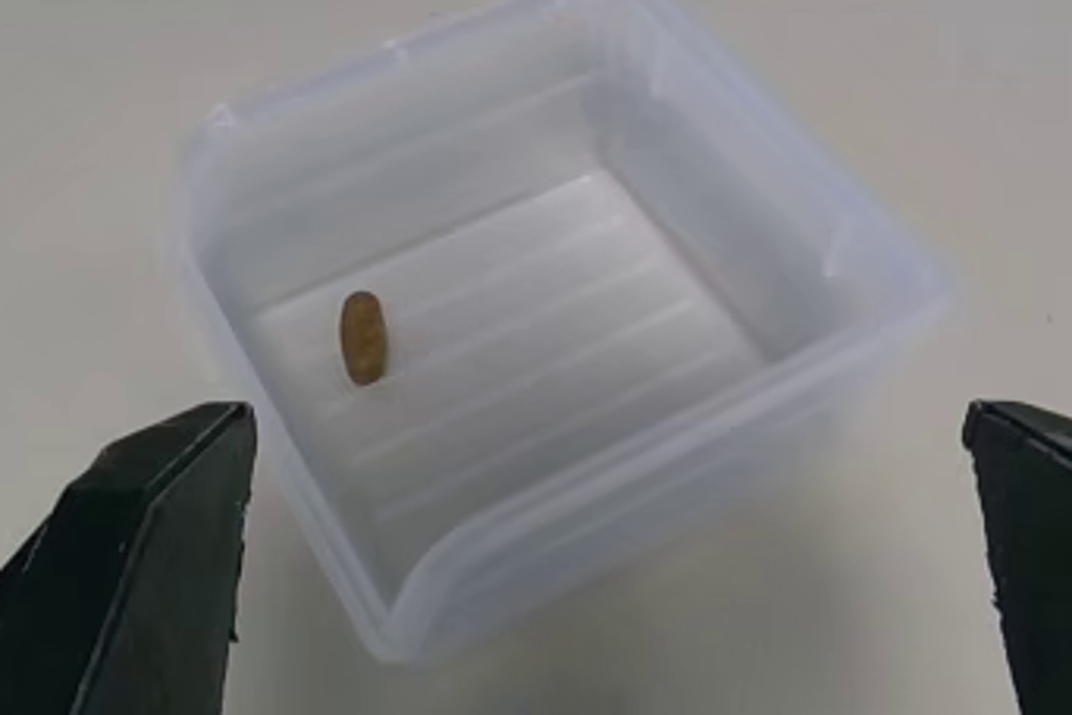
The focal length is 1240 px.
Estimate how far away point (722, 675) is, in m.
0.21
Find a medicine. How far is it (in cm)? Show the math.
Position in the image: (365, 333)
Endpoints: (357, 292), (369, 382)
Apparent size = √((369 - 357)² + (382 - 292)²) = 91 px
True size ≈ 1.8 cm
Distance = focal length · true size / apparent size = 1240 · 1.8 / 91 = 24.5 cm
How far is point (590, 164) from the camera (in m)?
0.29
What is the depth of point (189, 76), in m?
0.32
